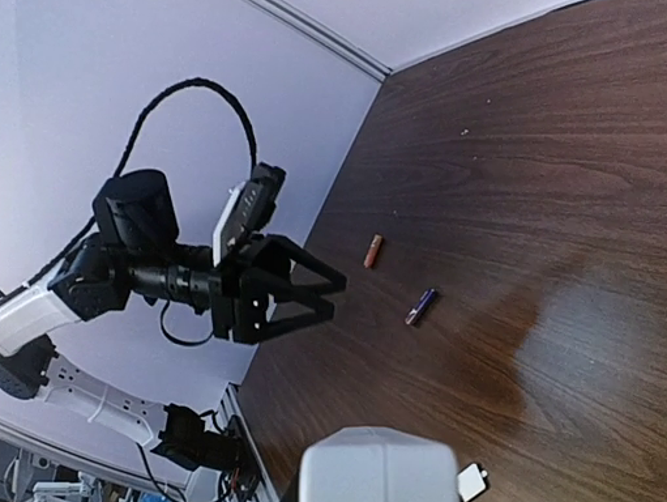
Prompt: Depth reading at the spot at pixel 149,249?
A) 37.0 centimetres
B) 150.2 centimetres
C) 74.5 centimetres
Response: A)

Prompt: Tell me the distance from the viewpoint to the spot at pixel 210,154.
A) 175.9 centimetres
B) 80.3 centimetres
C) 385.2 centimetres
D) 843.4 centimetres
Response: B)

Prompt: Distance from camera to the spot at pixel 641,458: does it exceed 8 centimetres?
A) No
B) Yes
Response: B)

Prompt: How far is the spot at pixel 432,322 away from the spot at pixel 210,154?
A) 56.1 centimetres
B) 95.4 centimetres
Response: A)

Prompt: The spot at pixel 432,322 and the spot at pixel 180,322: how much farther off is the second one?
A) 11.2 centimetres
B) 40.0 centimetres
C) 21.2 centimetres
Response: B)

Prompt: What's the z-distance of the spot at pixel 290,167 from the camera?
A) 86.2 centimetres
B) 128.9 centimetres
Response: A)

